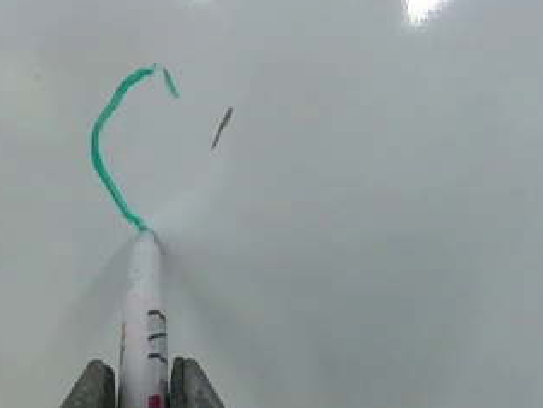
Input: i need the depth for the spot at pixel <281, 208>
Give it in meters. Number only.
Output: 0.195
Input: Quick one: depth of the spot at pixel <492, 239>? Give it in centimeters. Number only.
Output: 20.0
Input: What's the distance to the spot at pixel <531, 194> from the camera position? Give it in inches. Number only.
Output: 7.8
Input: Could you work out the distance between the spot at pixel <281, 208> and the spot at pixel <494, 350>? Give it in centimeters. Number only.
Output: 7.2
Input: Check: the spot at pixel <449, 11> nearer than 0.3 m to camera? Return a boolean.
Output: true
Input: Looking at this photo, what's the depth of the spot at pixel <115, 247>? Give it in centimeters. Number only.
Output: 20.2
